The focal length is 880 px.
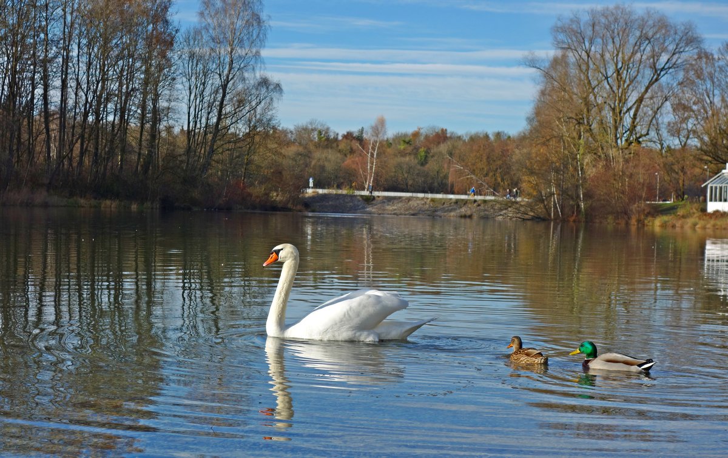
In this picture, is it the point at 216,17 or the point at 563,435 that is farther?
the point at 216,17

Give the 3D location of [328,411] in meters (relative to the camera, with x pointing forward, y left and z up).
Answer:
(6.55, 0.26, -1.36)

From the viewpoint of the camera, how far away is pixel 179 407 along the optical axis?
6.50 meters

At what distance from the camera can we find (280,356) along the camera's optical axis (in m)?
8.84

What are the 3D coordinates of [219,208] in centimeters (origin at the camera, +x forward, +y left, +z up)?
(5903, 972, 134)

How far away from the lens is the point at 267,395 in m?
7.04

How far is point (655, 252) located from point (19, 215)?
2461cm

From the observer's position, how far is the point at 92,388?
23.1 feet

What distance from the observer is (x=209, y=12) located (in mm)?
55438

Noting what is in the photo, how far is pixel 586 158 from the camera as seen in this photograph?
60594mm

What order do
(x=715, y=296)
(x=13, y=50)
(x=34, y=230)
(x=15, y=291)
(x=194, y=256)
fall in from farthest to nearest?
1. (x=13, y=50)
2. (x=34, y=230)
3. (x=194, y=256)
4. (x=715, y=296)
5. (x=15, y=291)

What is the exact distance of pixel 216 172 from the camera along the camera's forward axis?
60.4 metres

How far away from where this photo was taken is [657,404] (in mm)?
7164

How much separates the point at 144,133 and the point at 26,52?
14144 mm

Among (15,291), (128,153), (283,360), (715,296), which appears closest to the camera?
(283,360)

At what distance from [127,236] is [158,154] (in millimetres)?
31253

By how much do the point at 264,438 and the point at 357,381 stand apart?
6.75 ft

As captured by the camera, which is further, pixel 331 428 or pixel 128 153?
pixel 128 153

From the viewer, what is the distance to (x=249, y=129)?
199 feet

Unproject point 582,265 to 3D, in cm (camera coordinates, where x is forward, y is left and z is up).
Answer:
(2217, -550, -92)

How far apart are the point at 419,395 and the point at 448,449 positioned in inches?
62.1

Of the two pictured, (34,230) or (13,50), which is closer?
(34,230)

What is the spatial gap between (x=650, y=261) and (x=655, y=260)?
0.62 meters
